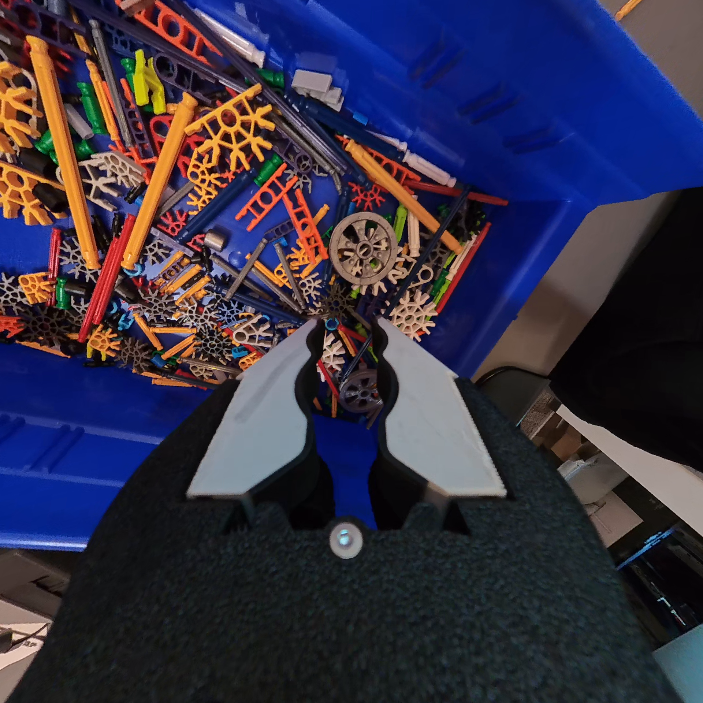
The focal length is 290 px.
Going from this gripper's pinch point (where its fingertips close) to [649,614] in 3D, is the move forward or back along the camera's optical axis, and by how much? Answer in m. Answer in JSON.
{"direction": "forward", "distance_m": 2.305}

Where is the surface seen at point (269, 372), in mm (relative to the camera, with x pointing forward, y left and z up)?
(97, 27, -7)

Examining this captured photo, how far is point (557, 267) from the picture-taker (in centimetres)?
21.2

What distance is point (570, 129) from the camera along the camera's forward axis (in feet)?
0.32

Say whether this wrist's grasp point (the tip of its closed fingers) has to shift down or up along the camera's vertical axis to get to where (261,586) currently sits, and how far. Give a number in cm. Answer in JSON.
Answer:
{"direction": "down", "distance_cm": 5.2}

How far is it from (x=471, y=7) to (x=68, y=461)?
0.22 meters

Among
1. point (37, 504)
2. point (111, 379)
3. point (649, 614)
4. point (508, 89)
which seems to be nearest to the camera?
point (508, 89)

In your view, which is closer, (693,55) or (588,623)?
(588,623)

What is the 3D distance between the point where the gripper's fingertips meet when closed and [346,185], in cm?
7.4

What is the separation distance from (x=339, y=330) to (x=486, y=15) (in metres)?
0.15

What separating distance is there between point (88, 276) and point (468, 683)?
211 mm

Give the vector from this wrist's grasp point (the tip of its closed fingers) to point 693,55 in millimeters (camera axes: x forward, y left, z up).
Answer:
(12, -189, 148)

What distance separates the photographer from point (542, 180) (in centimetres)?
13.3

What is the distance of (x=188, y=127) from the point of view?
124mm

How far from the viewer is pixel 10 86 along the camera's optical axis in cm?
11.9

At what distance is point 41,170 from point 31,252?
0.04 m

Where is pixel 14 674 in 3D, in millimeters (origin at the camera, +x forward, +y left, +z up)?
(560, 640, -612)

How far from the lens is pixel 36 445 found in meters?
0.13

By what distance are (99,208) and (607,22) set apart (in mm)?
201

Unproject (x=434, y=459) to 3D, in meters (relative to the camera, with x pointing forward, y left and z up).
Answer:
(0.069, -0.020, -0.025)

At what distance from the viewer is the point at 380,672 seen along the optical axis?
38mm

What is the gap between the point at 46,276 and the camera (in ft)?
0.51

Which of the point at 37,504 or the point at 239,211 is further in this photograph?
the point at 239,211

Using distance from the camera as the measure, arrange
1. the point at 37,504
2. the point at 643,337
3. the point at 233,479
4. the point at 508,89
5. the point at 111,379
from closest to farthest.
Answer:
the point at 233,479, the point at 508,89, the point at 37,504, the point at 111,379, the point at 643,337

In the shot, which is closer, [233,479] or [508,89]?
[233,479]

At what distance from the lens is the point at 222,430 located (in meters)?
0.08

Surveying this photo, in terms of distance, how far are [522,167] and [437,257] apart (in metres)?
0.06
